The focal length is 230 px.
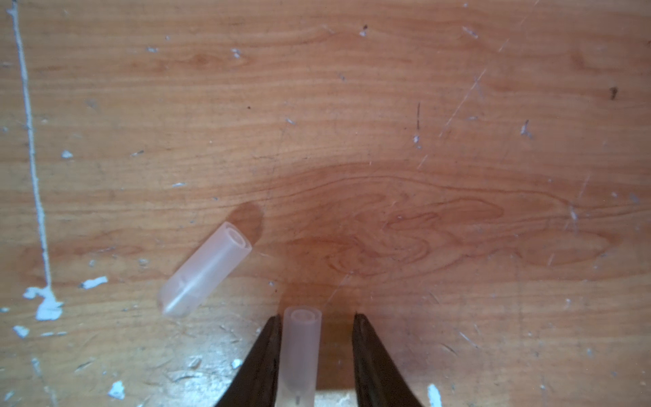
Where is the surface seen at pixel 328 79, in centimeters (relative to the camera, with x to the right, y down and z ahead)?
(0.5, -5.0, 10.4)

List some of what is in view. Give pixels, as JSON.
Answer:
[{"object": "clear pen cap", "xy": [302, 345]}]

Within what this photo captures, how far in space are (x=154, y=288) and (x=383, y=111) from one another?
0.125m

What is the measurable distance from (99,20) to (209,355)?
0.147 meters

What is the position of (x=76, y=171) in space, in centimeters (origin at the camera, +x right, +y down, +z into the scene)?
(-10.5, -1.0, 9.9)

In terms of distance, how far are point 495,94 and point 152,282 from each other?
0.173 meters

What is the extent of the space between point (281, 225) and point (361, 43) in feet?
0.283

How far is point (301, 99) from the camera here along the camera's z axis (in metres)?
0.103

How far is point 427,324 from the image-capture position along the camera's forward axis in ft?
0.330

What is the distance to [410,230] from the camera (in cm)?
10.2

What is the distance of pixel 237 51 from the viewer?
0.103 metres

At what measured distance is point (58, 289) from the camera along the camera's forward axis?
97 mm

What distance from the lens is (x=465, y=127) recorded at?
10.5cm

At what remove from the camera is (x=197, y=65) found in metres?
0.102

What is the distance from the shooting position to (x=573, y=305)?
0.103 metres
